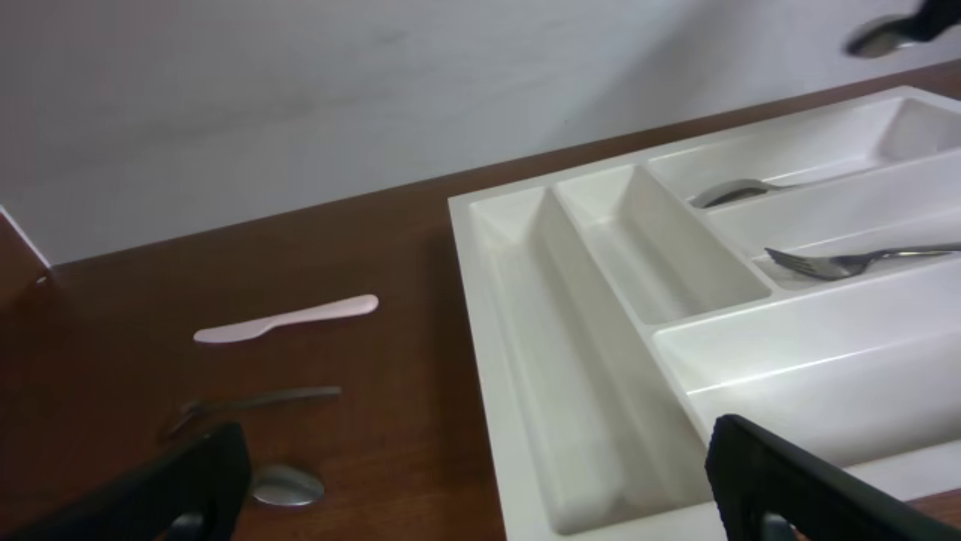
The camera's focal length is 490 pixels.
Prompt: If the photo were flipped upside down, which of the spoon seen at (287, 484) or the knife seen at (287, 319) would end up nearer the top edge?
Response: the spoon

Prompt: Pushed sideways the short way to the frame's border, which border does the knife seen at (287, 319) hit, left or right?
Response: left

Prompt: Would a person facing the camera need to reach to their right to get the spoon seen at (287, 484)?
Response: yes

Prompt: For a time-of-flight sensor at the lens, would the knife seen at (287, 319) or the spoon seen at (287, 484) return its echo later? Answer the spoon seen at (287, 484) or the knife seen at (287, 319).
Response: the knife

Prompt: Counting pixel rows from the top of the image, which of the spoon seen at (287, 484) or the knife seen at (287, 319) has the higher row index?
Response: the spoon

